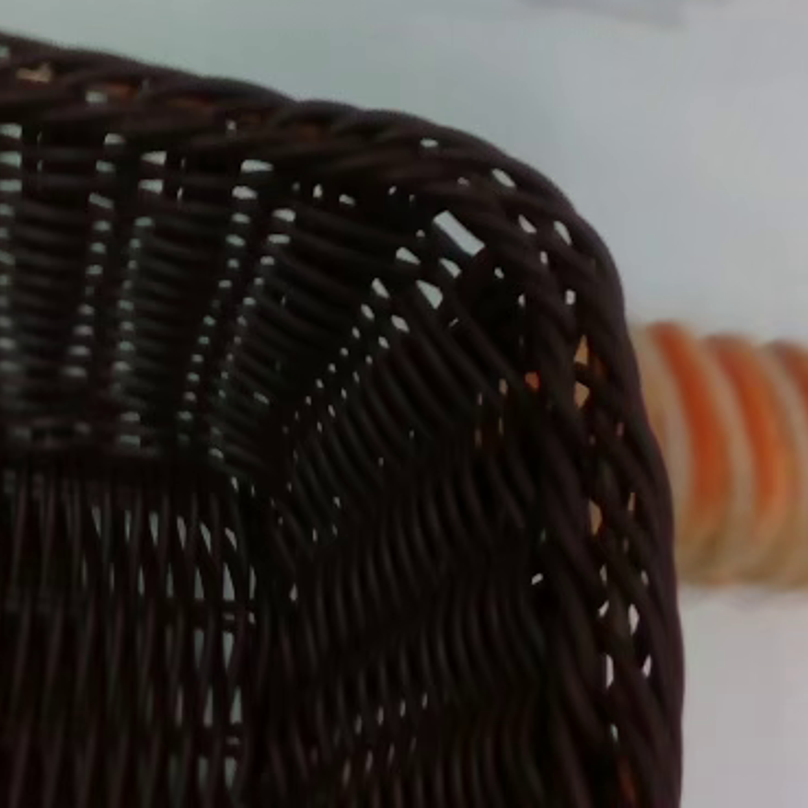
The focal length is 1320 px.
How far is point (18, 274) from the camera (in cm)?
23.7
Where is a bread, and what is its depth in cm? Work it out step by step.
Pixel: (785, 454)
Edge pixels: (779, 342), (779, 587)
Apparent size = 587 - 342 = 245 px
Real size: about 5.7 cm
Depth = focal length * real size / apparent size = 1320 * 5.7 / 245 = 30.7 cm
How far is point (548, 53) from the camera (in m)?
0.406
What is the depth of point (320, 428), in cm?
26.1
